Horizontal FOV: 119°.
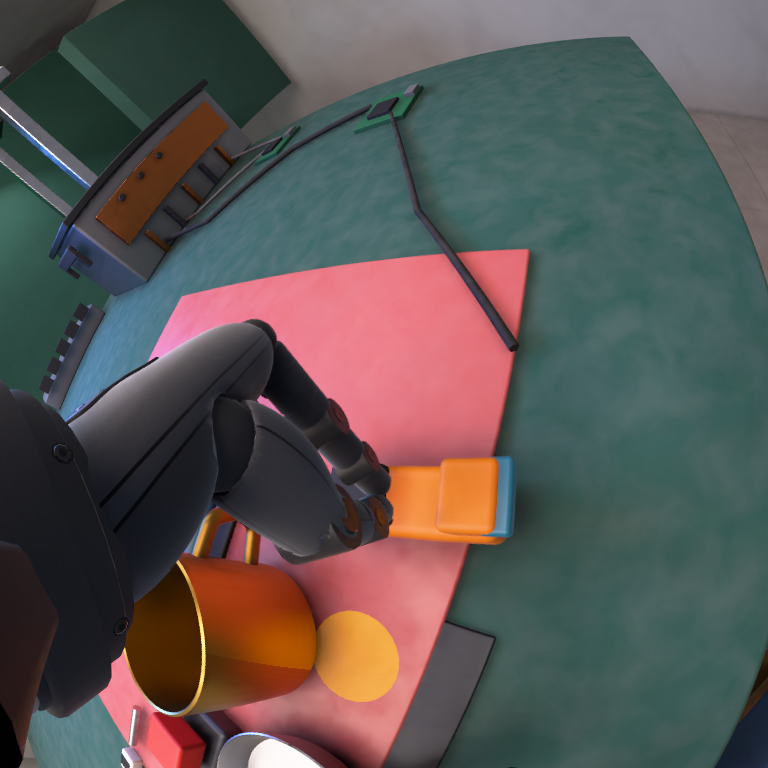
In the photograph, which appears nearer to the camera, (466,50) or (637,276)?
(637,276)

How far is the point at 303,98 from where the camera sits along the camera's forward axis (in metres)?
2.077

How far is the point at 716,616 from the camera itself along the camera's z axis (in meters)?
0.135

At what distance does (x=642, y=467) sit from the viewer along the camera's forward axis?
0.210m

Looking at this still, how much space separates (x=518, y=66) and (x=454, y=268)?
0.650m

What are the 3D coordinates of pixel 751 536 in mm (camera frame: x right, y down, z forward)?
(249, 103, 144)

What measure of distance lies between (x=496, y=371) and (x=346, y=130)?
30.65 inches

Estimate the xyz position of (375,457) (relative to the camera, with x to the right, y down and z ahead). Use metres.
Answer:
(-0.004, 0.034, 0.167)

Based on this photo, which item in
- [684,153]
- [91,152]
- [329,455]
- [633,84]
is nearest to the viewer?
[329,455]

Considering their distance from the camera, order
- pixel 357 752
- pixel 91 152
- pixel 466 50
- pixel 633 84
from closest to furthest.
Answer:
1. pixel 357 752
2. pixel 633 84
3. pixel 466 50
4. pixel 91 152

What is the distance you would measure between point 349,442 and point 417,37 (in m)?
2.452

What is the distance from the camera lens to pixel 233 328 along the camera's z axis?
0.365 feet

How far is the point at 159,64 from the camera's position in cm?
112.7

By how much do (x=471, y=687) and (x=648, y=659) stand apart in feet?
0.408

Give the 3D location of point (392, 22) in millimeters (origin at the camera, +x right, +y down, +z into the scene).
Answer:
(49, -2103, 1406)

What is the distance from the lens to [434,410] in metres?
0.306

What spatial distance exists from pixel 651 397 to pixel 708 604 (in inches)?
6.25

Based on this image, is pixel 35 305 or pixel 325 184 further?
pixel 35 305

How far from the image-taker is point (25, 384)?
153.8cm

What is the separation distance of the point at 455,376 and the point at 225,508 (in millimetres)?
251

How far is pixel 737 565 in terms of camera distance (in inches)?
5.60

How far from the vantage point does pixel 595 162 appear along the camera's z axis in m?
0.345

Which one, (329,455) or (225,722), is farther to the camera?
(225,722)
